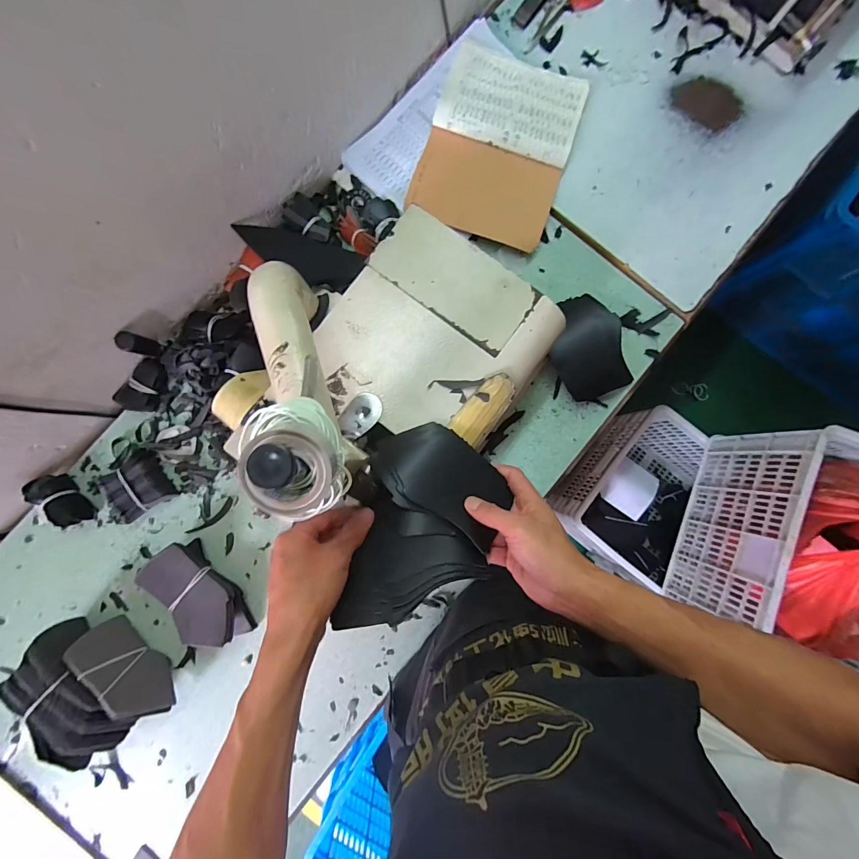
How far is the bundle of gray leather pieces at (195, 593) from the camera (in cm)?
50.7
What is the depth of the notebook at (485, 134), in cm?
57.0
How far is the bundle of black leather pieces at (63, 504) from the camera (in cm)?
51.8
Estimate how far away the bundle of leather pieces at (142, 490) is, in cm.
52.2
